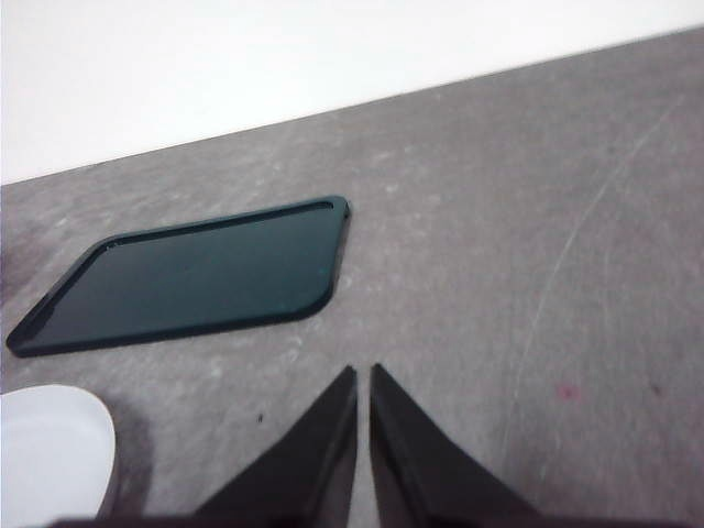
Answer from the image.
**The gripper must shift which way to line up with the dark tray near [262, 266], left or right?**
It's left for the dark tray near [262, 266].

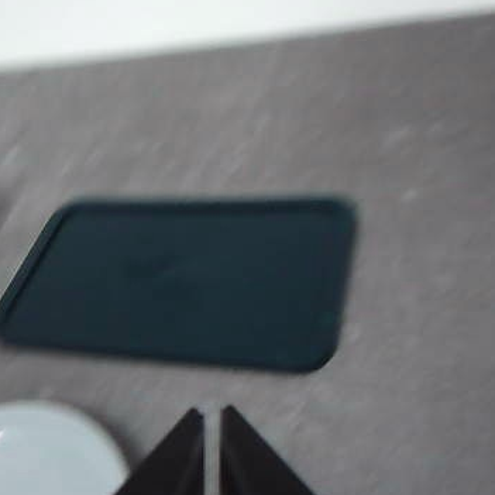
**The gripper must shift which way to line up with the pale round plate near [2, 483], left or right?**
It's left for the pale round plate near [2, 483].

